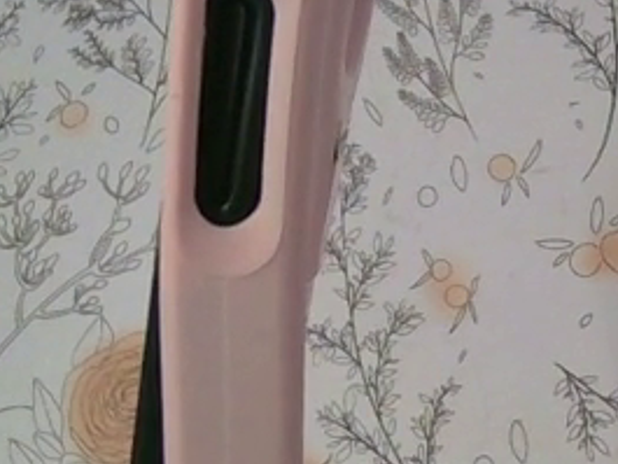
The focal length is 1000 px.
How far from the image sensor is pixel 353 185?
29.5 centimetres

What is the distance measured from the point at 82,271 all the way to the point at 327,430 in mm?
90

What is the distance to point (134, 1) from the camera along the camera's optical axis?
342 millimetres

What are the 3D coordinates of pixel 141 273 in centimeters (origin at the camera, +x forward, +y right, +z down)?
(30.3, -4.7, 1.2)

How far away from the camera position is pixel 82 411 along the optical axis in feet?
0.961

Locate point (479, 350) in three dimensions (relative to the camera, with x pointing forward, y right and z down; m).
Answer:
(0.266, 0.046, 0.032)

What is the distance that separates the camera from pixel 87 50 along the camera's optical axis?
0.340 meters

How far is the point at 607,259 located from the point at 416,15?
0.100 meters

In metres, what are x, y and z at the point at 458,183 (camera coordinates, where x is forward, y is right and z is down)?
(0.285, 0.043, -0.014)

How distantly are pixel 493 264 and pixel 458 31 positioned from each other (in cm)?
7.7

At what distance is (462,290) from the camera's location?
0.273 m

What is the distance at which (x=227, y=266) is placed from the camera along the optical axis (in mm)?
84

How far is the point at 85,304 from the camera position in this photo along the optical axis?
12.02 inches

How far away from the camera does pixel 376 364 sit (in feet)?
0.894

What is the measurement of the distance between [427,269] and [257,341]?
19.7cm

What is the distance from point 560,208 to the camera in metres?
0.273

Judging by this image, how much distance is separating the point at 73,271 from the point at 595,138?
15.7cm
